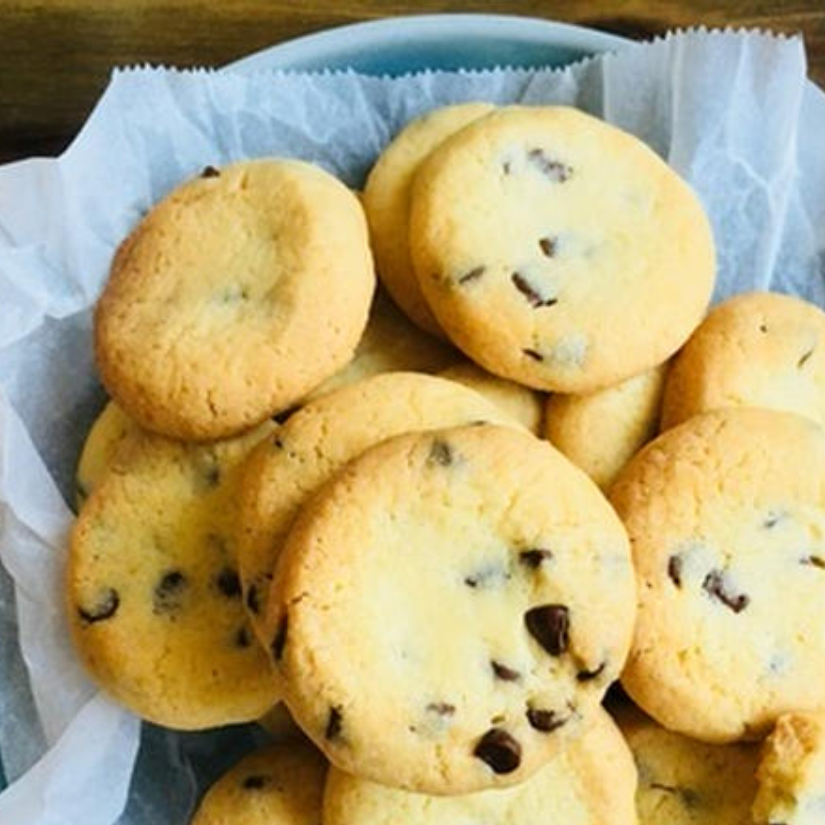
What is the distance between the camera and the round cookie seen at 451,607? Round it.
The z-distance from the camera to the round cookie seen at 451,607 is 42cm.
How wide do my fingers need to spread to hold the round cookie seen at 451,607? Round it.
A grasp on the round cookie seen at 451,607 requires a jaw opening of about 6cm.
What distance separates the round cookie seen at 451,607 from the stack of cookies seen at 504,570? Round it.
Straight-line distance, the round cookie seen at 451,607 to the stack of cookies seen at 504,570: 1cm.
